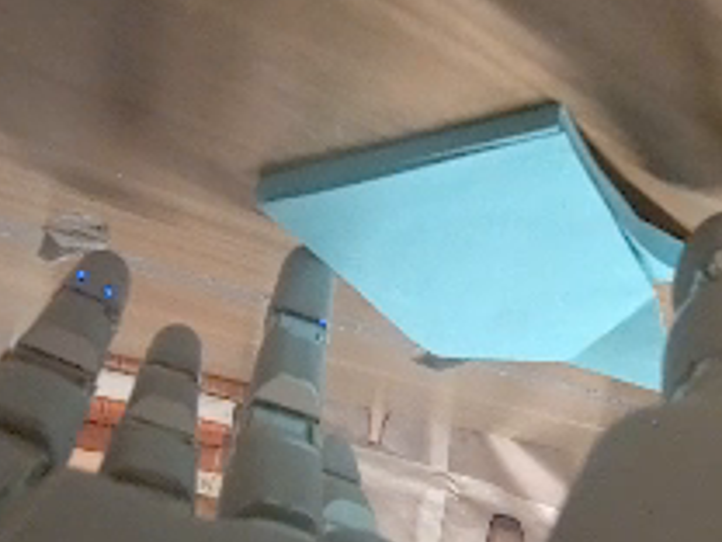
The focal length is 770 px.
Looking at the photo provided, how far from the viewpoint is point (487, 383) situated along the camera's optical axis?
0.432m

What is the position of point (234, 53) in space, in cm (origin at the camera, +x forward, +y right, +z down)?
(12.7, -2.0, -3.1)

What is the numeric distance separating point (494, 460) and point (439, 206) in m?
0.607

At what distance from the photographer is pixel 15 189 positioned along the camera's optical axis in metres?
0.210

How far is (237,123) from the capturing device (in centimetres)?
15.2

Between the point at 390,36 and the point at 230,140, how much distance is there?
0.180 ft

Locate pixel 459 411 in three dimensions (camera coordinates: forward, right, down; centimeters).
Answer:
(59.1, 7.8, 10.2)

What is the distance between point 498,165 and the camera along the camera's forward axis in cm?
13.6

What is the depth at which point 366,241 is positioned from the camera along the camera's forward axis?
0.561 ft

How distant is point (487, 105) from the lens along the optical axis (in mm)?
131

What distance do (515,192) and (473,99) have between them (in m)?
0.020

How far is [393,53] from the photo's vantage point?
12.0cm

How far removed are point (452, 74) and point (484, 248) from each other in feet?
0.148

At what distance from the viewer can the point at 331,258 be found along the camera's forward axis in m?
0.182

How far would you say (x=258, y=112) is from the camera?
146 millimetres

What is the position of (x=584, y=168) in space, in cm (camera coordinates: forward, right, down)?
(13.2, 3.8, -1.6)
